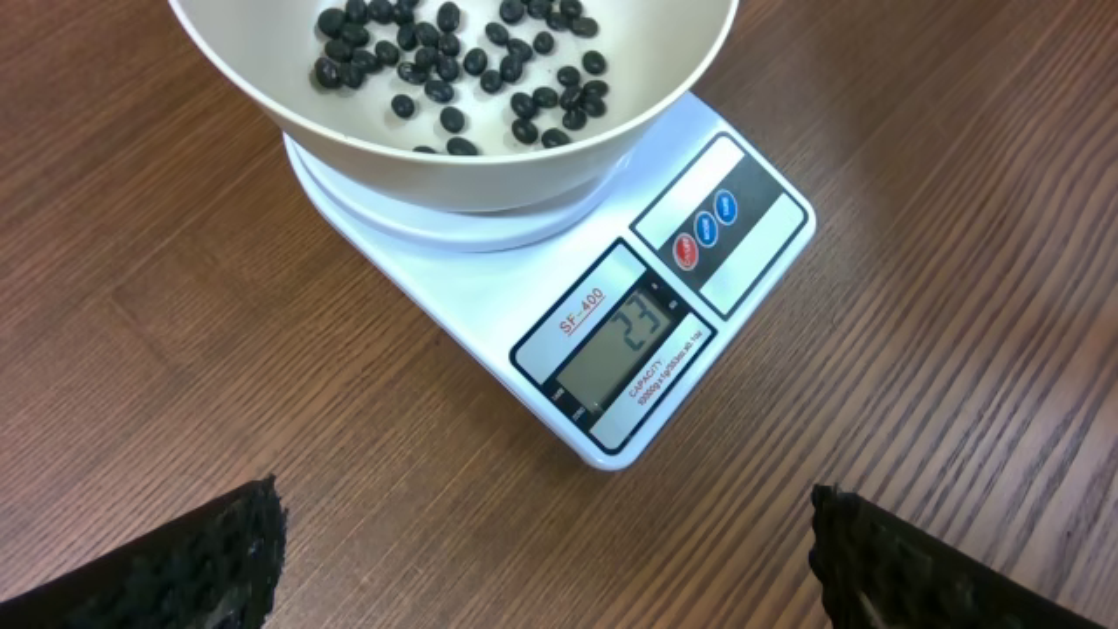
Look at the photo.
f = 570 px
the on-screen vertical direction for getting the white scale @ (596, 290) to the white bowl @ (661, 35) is up
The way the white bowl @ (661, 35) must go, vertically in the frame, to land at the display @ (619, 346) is down.
